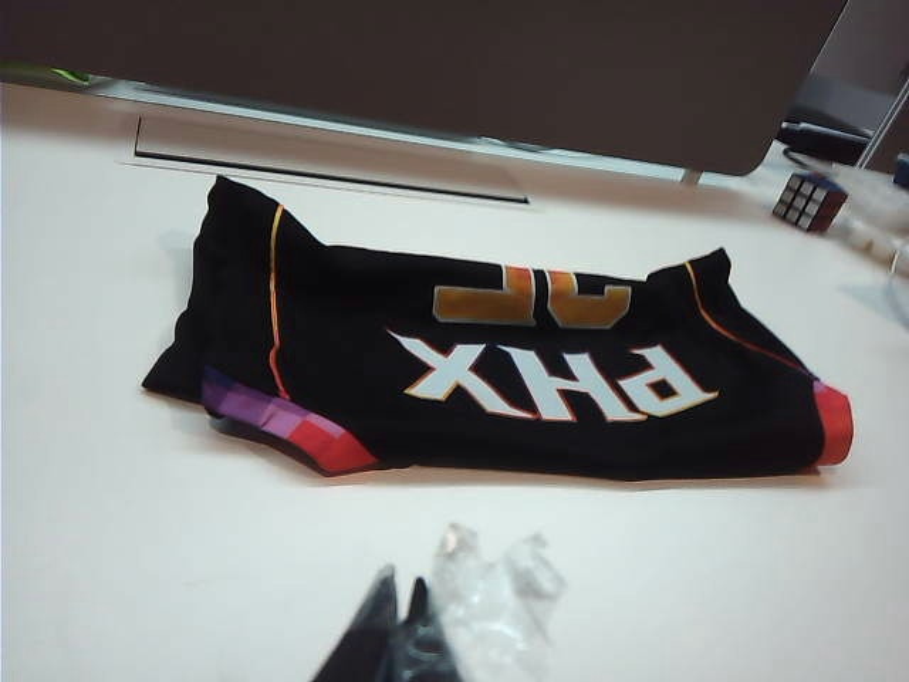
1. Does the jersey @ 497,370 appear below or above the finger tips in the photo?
above
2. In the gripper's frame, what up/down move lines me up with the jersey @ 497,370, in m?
down 0.127
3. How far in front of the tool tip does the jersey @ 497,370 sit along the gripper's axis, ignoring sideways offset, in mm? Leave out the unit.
274
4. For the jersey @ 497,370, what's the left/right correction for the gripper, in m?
right 0.026
